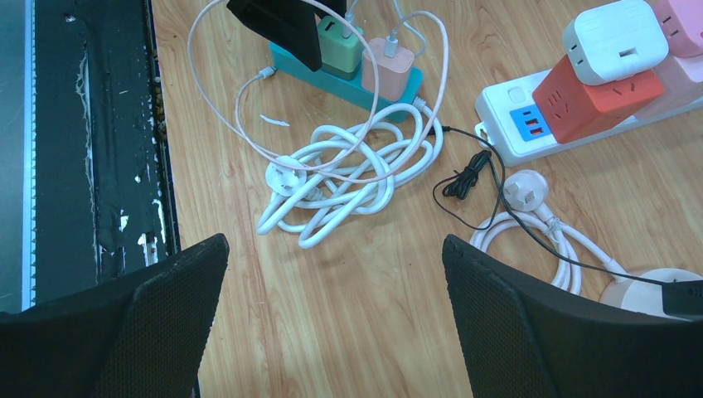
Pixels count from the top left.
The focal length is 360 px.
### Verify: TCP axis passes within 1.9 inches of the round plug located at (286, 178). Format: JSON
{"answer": false}

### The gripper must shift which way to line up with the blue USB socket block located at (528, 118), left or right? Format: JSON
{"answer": "right"}

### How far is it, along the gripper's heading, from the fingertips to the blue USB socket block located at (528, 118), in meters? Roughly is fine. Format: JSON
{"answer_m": 0.19}

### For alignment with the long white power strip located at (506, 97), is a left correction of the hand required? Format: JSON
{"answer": false}

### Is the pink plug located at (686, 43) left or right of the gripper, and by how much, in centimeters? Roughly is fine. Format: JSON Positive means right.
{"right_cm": 27}

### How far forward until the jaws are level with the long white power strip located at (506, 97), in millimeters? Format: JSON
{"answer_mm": 216}

